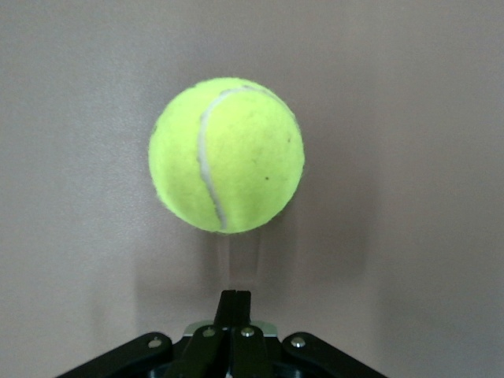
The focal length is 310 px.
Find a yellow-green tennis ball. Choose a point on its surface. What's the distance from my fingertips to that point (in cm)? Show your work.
Where the fingertips would meet: pixel (235, 307), depth ≈ 16.4 cm
Yellow-green tennis ball: pixel (226, 155), depth ≈ 11.2 cm
Ahead = object depth − fingertip depth = 11.2 − 16.4 = -5.2 cm
Right of the fingertips ≈ 0.0 cm
Down from the fingertips ≈ -7.6 cm
Straight-line distance = √(ahead² + right² + down²) = √((-5.2)² + 0.0² + (-7.6)²) = 9.2 cm
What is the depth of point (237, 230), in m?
0.131
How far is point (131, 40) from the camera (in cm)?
14.9
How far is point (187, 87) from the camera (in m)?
0.155
